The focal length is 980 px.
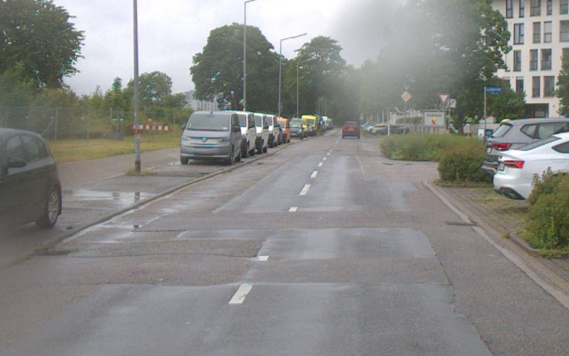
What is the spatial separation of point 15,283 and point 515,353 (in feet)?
17.8

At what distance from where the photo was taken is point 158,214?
1711cm

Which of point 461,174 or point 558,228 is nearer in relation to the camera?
point 558,228

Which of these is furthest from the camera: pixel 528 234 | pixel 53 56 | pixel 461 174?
pixel 53 56

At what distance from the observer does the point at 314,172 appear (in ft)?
93.4

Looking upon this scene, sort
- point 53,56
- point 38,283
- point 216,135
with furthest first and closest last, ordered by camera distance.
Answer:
point 53,56
point 216,135
point 38,283

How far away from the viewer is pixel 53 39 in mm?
80451

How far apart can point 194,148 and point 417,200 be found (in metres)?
17.9

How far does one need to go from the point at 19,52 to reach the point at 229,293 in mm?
74860

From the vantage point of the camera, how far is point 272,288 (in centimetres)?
933

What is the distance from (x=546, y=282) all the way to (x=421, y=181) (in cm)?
1551

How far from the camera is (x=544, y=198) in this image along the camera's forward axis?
12.4 m

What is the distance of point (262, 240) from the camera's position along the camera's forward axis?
1285 cm

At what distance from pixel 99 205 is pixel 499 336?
1211 cm

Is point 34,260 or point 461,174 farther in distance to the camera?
point 461,174

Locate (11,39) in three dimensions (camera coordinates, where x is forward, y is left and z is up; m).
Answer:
(80.17, 21.67, 10.54)

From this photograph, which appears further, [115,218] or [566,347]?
[115,218]

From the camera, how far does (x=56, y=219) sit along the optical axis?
14959mm

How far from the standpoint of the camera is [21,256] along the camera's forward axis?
12.3 meters

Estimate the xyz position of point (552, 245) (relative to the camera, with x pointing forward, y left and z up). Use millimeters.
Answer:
(12053, -3329, -806)

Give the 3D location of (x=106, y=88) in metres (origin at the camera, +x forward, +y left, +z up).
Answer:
(81.16, 14.32, 7.00)

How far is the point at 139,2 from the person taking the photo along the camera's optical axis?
28.7m

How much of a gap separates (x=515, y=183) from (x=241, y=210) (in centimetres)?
481
